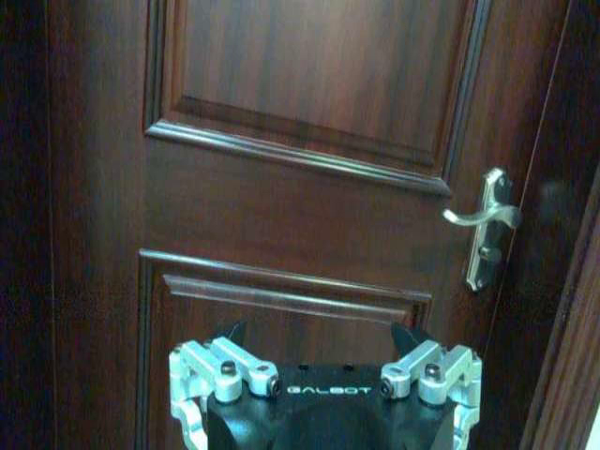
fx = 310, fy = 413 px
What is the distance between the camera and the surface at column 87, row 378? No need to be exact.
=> 0.44 m
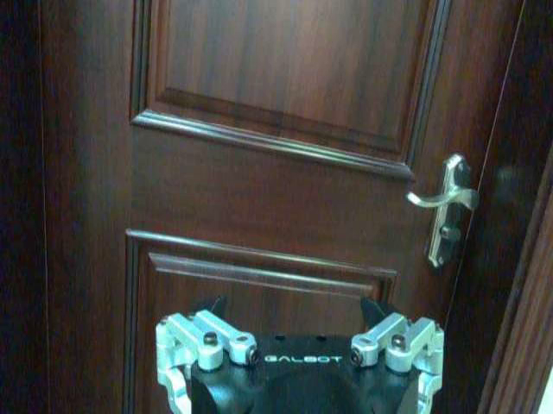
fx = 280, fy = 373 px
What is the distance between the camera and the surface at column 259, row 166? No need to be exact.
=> 0.42 m
